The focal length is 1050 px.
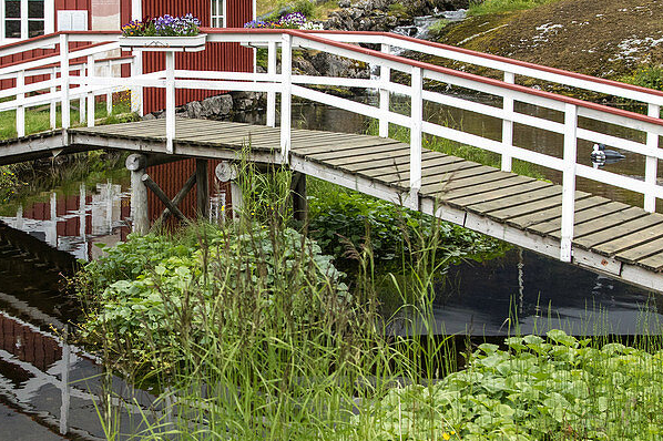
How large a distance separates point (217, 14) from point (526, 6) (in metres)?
11.6

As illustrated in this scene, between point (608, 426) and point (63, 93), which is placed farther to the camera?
point (63, 93)

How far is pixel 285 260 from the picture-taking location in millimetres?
3686

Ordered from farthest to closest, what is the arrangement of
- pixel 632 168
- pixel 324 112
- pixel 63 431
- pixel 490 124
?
pixel 324 112 > pixel 490 124 > pixel 632 168 > pixel 63 431

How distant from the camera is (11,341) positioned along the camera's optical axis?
28.0 ft

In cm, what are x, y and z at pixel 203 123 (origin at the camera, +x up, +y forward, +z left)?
(113, 1221, 150)

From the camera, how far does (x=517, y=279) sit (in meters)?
10.2

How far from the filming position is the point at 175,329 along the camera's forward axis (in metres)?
3.28

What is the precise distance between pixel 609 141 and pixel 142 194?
4942 mm

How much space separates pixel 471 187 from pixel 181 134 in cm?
338

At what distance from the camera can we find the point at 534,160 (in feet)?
27.3

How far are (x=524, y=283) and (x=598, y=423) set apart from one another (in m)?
4.80

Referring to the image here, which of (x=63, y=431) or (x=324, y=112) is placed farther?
(x=324, y=112)

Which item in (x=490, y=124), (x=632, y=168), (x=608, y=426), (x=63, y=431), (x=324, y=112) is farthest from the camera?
(x=324, y=112)

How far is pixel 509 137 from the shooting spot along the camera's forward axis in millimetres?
9323

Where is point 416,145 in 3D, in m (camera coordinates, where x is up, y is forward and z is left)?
(0.62, 8.71, -0.70)

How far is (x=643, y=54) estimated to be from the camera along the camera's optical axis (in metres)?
20.9

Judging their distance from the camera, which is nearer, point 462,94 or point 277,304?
point 277,304

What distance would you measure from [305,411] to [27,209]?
10.9 m

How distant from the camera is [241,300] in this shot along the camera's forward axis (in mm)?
3345

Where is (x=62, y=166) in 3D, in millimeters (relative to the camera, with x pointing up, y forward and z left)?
(822, 15875, 4105)

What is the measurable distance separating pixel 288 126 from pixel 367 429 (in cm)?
605

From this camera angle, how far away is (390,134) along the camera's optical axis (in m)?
14.6
